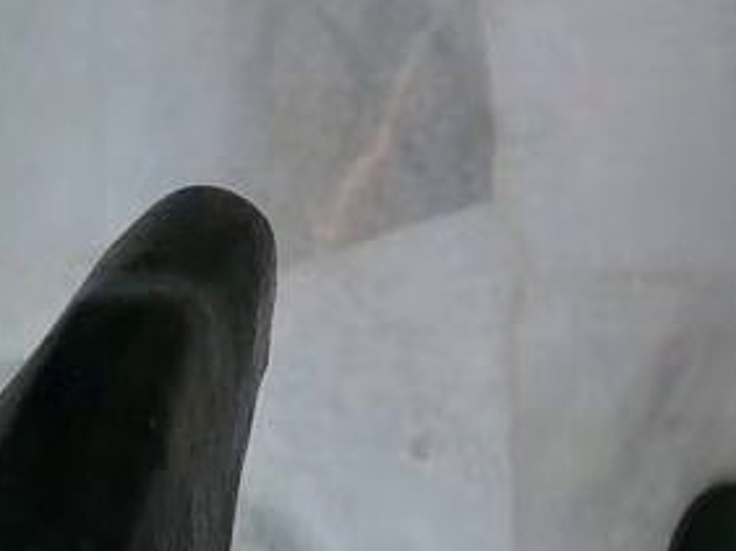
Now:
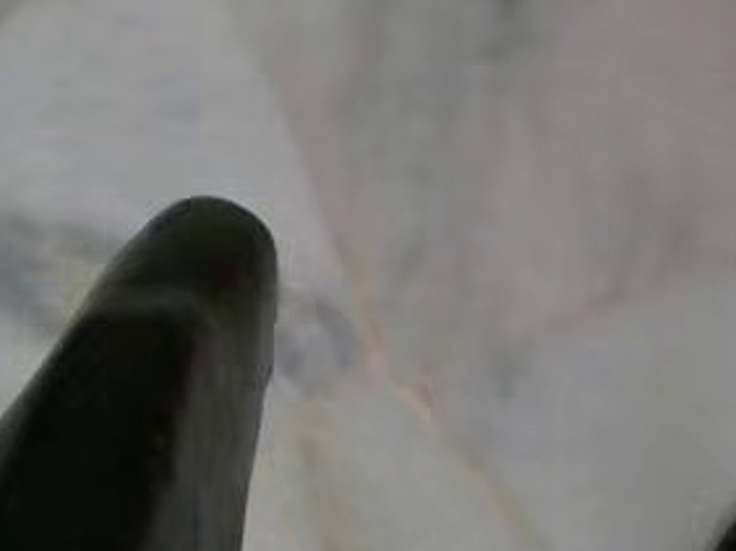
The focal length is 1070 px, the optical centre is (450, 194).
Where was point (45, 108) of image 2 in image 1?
[283, 386]
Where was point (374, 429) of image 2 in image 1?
out of view
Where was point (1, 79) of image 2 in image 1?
hidden
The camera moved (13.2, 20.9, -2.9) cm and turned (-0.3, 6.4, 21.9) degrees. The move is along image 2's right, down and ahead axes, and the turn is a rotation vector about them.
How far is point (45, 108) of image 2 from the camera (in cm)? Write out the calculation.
Same point in image 1: (283, 386)
Lens distortion: small
With the camera's turn undone = (283, 386) rotated by (0.3, -6.4, -21.9) degrees = (246, 456)
Disparity in y = 456 - 108 = 348 px
Pixels from centre = 456 - 194 = 262 px
Depth = (focal length * move down - pixels from centre * move ahead) / disparity = (1070 * 20.9 - 262 * (-2.9)) / 348 = (22363 - (-759.8)) / 348 = 23122.8 / 348 = 66.4 cm
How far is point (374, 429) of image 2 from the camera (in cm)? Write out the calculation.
Same point in image 1: out of view, so can't triangulate
Depth by eye: about 62.2 cm
